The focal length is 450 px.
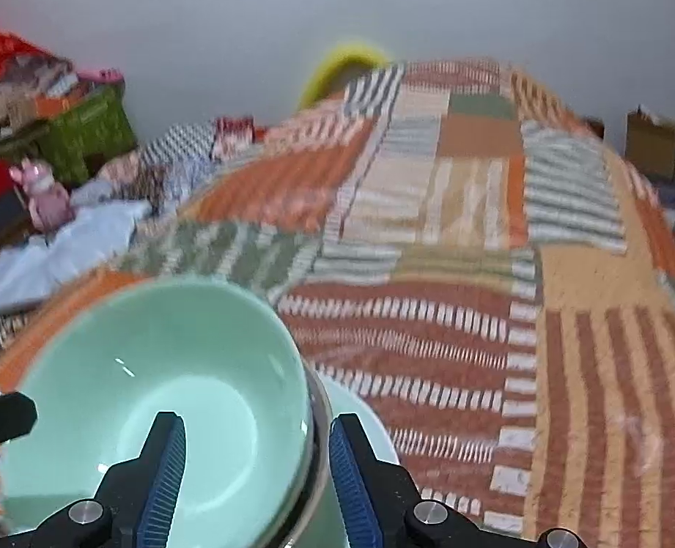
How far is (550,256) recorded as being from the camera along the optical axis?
36.6 cm

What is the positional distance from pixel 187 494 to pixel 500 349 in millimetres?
215

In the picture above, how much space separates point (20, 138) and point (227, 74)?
84.6 centimetres

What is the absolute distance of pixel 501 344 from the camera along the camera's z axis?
29.3 centimetres

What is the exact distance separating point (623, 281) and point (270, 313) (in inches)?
11.88

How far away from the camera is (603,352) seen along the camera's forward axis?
26.5 centimetres

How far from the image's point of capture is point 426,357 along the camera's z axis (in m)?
0.286

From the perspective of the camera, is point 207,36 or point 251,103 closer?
point 207,36

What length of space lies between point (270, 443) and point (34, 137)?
170.3 cm

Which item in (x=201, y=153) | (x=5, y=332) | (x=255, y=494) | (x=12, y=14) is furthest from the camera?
(x=12, y=14)

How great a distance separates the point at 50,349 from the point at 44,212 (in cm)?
103.9

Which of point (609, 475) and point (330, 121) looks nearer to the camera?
point (609, 475)

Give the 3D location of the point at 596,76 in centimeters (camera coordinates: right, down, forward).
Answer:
(99.4, -73.9, 137.1)

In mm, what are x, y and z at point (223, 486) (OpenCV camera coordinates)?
(-48, 93, 178)

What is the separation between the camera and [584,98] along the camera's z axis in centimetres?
143.9

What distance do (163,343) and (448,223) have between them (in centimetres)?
33.2

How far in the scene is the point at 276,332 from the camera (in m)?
0.172

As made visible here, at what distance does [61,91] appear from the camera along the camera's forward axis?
5.066 ft

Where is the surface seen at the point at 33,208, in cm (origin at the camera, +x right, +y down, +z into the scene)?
(-78.2, -19.3, 98.6)

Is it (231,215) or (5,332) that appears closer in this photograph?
(231,215)

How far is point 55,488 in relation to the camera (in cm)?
15.9

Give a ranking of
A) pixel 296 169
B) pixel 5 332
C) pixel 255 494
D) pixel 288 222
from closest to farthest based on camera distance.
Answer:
pixel 255 494 → pixel 288 222 → pixel 296 169 → pixel 5 332

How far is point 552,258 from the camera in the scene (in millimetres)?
361
